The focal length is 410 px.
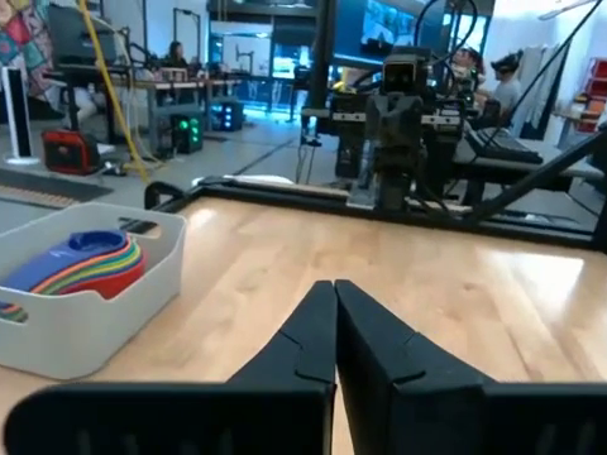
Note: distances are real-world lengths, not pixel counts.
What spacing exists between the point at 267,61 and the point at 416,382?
4841 millimetres

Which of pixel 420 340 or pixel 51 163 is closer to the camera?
pixel 420 340

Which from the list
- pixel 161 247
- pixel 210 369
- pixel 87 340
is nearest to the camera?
pixel 87 340

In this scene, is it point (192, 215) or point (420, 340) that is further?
point (192, 215)

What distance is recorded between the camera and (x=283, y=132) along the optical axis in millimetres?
4658

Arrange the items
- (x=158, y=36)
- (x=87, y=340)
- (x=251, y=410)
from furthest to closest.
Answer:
1. (x=158, y=36)
2. (x=87, y=340)
3. (x=251, y=410)

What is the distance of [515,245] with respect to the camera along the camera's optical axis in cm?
69.1

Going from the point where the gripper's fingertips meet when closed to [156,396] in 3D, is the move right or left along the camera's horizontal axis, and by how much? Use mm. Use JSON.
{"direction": "left", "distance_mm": 20}

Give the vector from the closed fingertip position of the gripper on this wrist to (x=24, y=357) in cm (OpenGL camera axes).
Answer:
(-22.4, -8.0, -20.0)

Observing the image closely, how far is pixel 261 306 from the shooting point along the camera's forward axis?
0.45m

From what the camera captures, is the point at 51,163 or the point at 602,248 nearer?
the point at 602,248

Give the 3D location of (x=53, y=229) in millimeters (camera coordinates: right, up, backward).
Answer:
(-264, -2, -424)

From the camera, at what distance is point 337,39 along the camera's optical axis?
1004 millimetres

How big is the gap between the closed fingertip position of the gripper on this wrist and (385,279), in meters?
0.43

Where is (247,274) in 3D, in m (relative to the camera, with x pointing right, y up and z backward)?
(-0.070, -0.059, -0.509)

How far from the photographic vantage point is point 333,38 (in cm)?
97.3

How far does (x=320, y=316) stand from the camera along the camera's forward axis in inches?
3.19

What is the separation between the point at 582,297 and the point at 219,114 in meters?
4.51

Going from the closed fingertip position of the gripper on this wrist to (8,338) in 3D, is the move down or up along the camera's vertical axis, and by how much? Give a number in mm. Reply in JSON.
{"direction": "down", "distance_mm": 64}

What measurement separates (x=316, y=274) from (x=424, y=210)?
0.33m

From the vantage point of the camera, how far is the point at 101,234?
40.4 centimetres

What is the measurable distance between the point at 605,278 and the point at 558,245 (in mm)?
122

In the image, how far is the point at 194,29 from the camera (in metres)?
4.39

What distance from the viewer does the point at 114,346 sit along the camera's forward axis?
34.5 cm

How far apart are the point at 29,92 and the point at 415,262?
453.3 centimetres

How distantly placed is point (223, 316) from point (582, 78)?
4.89 meters

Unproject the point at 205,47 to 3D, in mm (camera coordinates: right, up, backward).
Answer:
(-1071, 1967, -4453)
